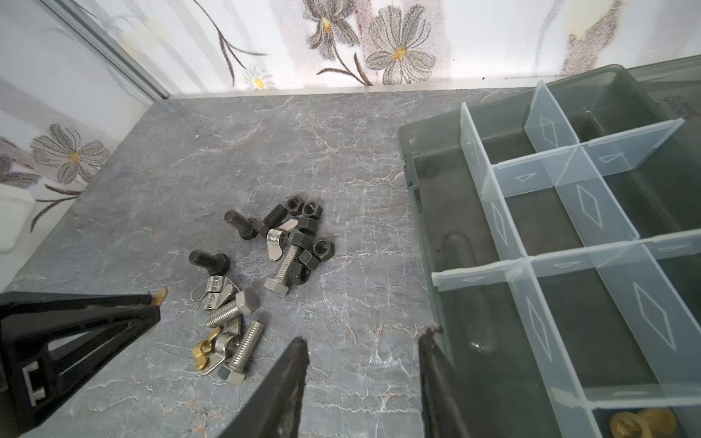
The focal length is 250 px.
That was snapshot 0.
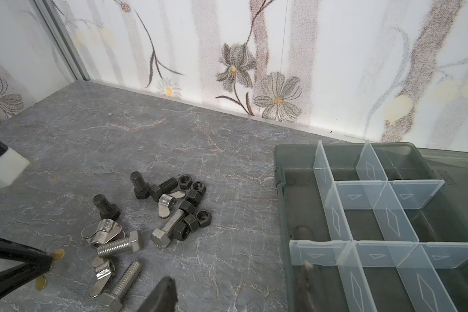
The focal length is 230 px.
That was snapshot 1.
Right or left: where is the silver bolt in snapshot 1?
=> Left
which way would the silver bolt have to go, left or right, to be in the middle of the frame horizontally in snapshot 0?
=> Right
